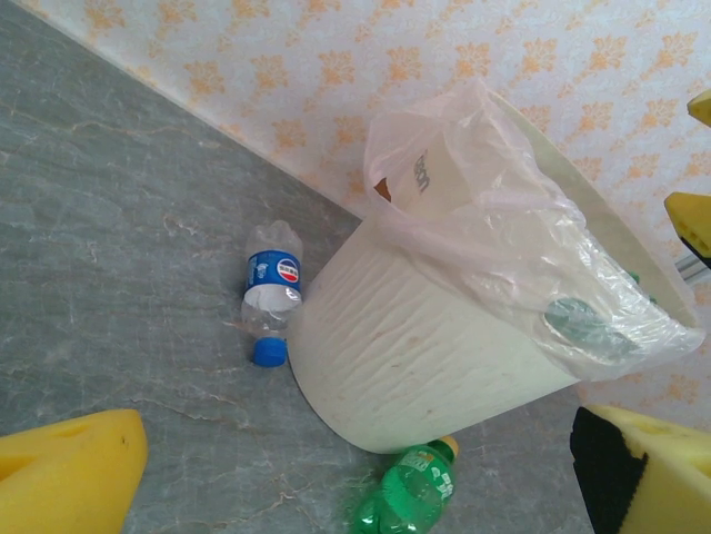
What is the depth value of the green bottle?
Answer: Its depth is about 15.2 inches.
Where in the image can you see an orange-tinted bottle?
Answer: I don't see an orange-tinted bottle.
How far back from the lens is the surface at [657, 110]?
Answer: About 26.0 inches from the camera.
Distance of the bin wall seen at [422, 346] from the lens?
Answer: Looks like 13.4 inches.
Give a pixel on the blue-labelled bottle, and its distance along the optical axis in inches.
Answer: [269, 294], 16.8 inches
